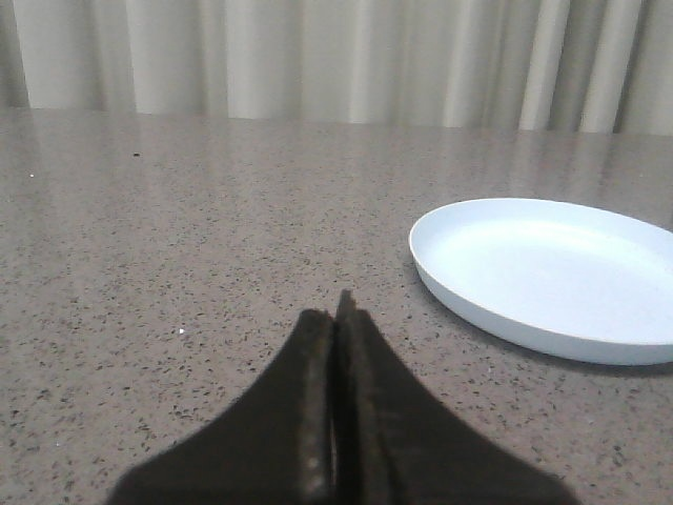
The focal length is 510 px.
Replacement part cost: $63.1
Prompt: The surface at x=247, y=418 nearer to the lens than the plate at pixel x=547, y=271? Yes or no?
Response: yes

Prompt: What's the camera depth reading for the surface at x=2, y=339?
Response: 253mm

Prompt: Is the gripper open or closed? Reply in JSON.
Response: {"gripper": "closed"}

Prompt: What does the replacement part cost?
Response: $63.1

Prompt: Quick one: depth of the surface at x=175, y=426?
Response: 205mm

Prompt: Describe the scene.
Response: A shallow white dish sits on the right side of a speckled brown countertop. Dark gripper fingers reach in from the bottom of the view, and a pale, vertically ridged surface runs along the back.

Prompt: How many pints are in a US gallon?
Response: 8 pints

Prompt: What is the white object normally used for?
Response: It is normally used for holding or serving food.

